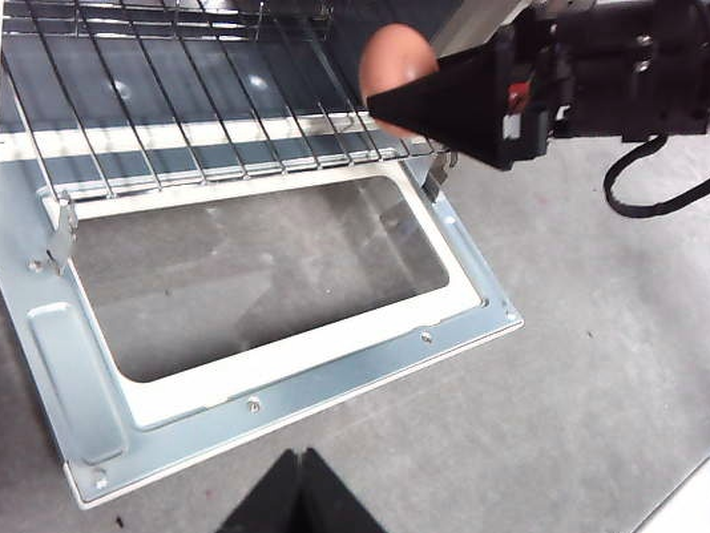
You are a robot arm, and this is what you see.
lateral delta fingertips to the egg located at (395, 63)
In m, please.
right: 0.050 metres
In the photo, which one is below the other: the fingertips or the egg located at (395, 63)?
the fingertips
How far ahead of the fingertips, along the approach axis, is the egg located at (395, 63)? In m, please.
approx. 0.252 metres
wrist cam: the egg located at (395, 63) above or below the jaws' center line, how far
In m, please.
up: 0.086 metres
